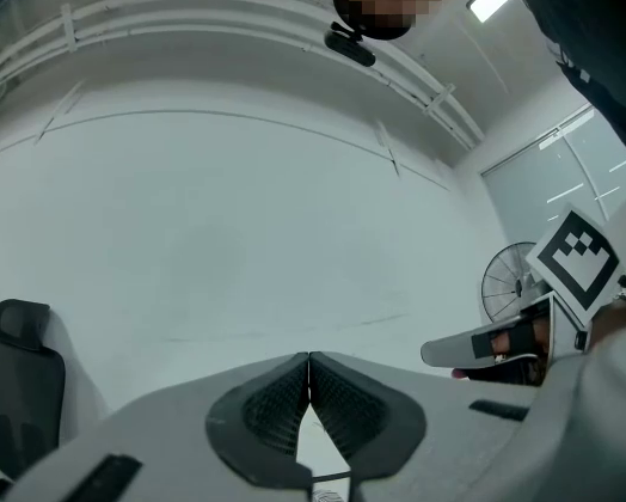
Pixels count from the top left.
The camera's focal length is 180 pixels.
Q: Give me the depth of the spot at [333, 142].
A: 106.4 cm
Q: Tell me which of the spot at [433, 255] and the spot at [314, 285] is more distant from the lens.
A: The spot at [433, 255]
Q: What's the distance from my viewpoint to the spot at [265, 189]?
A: 75.6 cm
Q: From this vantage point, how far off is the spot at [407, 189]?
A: 123.0 cm
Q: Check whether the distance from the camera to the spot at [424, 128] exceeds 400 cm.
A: No
